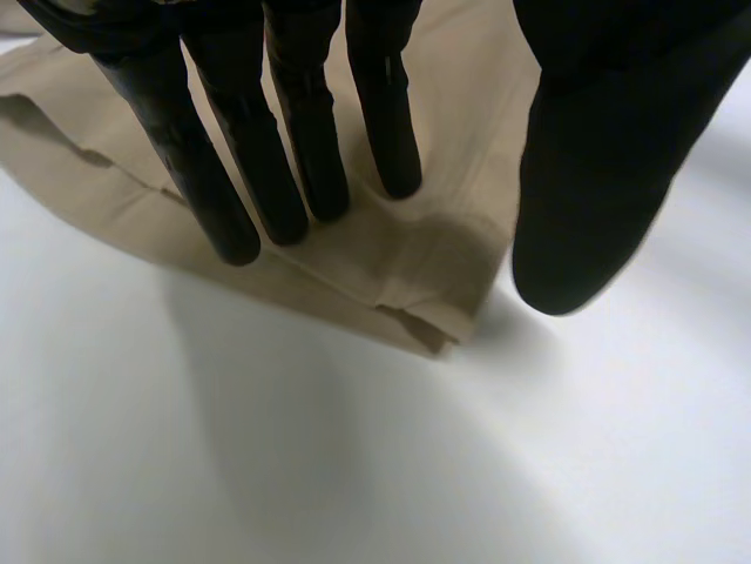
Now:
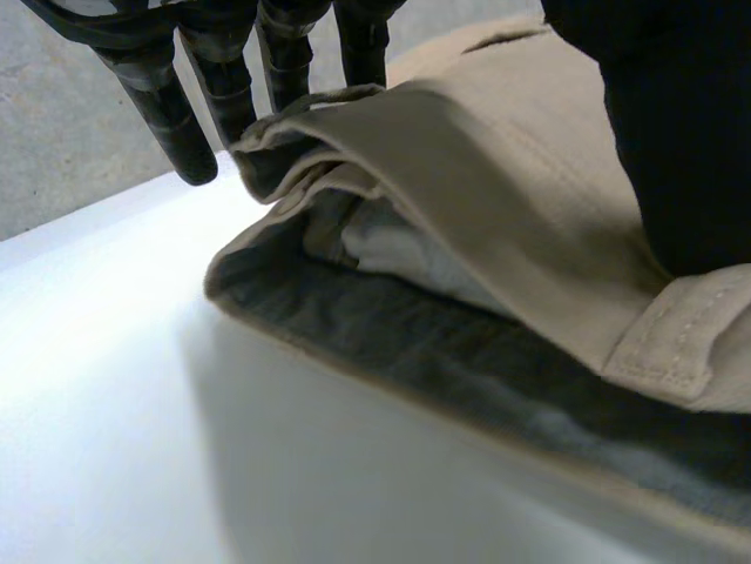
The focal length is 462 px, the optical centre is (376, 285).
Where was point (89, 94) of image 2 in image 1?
out of view
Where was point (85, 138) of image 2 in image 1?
out of view
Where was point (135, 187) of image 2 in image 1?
out of view
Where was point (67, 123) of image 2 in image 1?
out of view
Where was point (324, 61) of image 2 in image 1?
out of view
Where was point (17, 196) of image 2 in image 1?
out of view
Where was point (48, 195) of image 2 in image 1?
out of view
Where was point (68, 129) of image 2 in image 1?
out of view
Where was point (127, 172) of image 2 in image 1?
out of view
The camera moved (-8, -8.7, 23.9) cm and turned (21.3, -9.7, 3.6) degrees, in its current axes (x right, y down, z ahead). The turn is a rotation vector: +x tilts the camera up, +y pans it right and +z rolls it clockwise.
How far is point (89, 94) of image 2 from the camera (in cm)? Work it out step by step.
Same point in image 1: out of view, so can't triangulate
Depth ≈ 48.5 cm
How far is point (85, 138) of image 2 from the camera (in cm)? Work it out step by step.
Same point in image 1: out of view, so can't triangulate
Depth ≈ 49.5 cm
